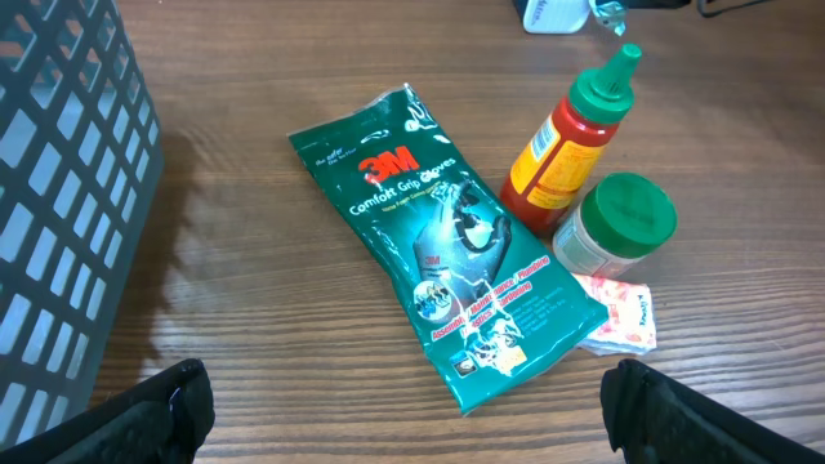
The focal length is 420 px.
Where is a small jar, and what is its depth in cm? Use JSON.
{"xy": [623, 221], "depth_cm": 30.9}
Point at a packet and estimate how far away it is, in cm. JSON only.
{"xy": [503, 313], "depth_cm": 31.9}
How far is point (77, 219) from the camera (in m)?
0.242
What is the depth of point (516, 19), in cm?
55.6
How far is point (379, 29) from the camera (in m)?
0.514
